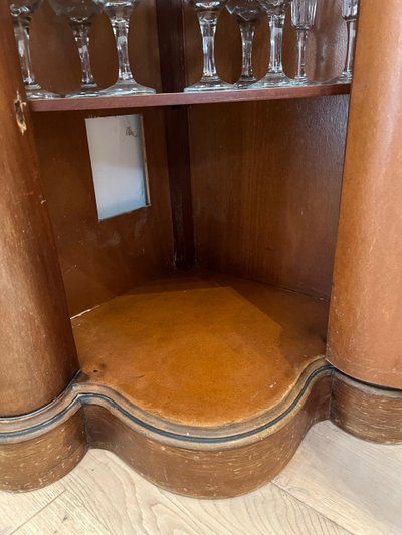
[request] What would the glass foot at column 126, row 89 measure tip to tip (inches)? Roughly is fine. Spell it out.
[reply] Three inches
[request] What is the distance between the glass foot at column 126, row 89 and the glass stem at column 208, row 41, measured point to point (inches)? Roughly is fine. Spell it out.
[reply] Five inches
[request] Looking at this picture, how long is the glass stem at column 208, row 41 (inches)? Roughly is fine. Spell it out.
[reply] Three inches
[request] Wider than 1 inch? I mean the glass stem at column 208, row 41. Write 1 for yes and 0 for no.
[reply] 0
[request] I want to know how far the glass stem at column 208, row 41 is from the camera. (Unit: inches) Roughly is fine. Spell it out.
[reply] Thirty-four inches
